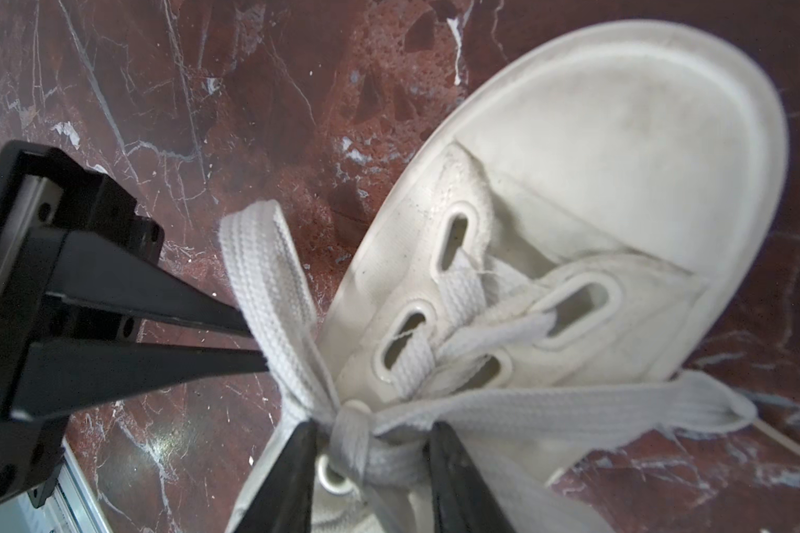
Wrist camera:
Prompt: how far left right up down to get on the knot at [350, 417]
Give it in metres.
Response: Translate 0.004 metres left and 0.006 metres up.

